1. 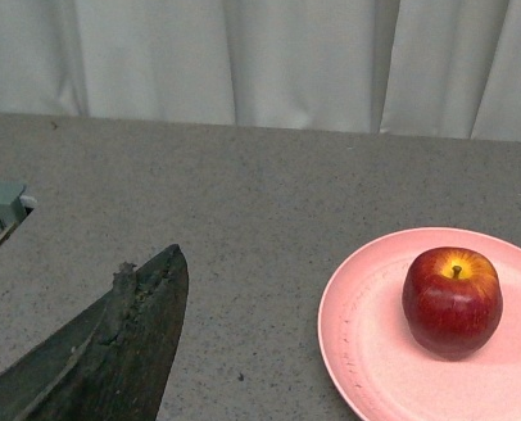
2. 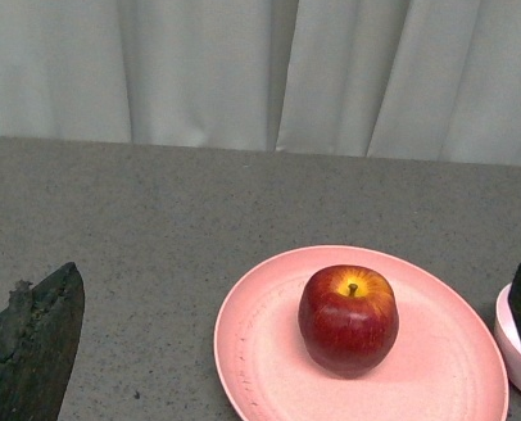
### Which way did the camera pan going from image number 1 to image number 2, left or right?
right

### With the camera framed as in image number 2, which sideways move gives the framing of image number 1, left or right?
left

